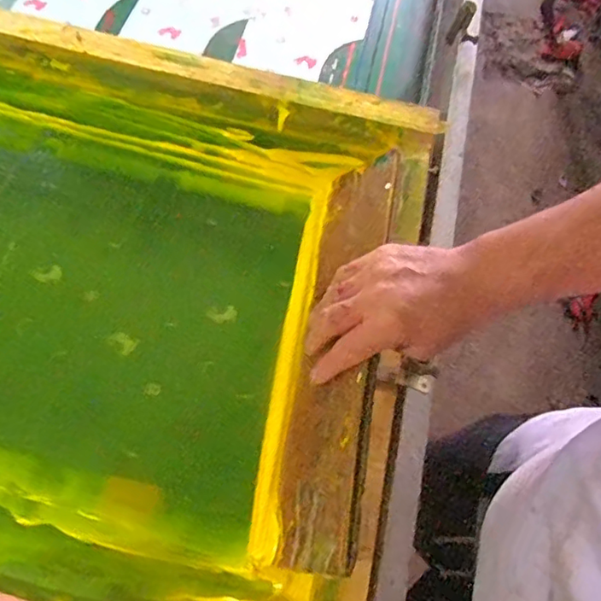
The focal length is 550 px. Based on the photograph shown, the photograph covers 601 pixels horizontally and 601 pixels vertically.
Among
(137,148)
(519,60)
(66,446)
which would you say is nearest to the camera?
(66,446)

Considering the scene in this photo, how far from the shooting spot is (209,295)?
22.39 inches

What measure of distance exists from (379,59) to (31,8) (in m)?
0.47

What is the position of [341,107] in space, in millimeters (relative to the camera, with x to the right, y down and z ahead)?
(46, -221, 628)

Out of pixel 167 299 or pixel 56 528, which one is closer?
pixel 56 528

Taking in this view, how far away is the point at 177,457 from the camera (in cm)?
50.2

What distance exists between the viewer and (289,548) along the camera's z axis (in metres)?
0.43

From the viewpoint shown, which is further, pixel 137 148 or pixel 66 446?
pixel 137 148

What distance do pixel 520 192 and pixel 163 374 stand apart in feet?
5.29

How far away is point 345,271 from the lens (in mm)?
480

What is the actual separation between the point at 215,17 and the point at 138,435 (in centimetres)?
57.4

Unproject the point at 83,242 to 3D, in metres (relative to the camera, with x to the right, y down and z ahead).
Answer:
(-0.230, -0.061, 0.583)

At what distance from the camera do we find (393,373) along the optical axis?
0.51 m

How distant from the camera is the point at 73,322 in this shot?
0.55 m

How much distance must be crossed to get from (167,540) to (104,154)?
425 millimetres

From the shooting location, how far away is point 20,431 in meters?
0.50

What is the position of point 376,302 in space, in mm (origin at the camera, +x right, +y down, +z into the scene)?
(60, 2, 429)

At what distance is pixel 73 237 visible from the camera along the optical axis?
1.916 feet

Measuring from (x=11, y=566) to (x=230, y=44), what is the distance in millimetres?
639

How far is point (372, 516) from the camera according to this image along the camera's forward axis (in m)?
0.45

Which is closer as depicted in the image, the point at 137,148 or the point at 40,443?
the point at 40,443

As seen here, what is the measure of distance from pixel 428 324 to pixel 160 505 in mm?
279

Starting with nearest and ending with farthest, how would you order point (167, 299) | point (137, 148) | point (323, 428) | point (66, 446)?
point (323, 428) → point (66, 446) → point (167, 299) → point (137, 148)
